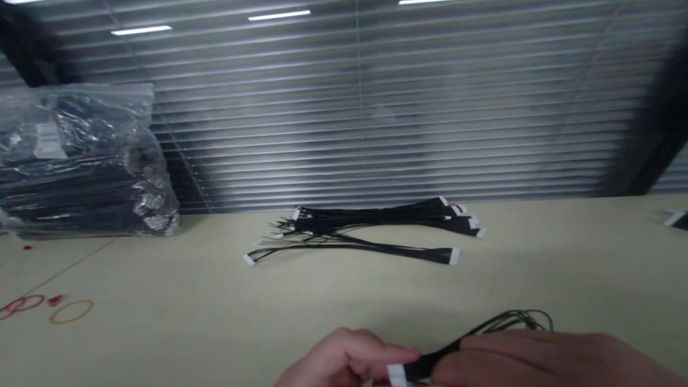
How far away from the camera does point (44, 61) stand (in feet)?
1.488

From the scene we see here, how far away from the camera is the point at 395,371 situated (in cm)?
12.6

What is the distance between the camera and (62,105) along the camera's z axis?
437 mm

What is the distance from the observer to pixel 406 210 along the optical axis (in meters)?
0.528

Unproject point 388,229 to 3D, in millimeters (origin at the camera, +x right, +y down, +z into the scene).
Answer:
(75, 86, 458)

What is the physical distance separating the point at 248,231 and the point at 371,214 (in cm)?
23.5

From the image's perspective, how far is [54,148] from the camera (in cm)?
44.0

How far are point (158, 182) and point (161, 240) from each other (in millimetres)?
138

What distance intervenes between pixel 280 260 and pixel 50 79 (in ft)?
1.820

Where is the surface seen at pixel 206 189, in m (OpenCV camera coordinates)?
(-0.319, -0.008, 0.607)

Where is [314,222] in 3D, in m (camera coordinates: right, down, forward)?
(-0.057, 0.074, 0.498)

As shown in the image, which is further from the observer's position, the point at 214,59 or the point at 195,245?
the point at 214,59

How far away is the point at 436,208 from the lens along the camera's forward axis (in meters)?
0.535

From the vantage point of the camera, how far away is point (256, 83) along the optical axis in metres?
0.529

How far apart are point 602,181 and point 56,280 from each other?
1.006 meters

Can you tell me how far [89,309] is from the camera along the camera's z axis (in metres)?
0.288

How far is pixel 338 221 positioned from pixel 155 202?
0.333m

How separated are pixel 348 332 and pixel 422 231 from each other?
33.4 cm

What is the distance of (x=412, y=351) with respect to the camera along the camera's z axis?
0.414ft
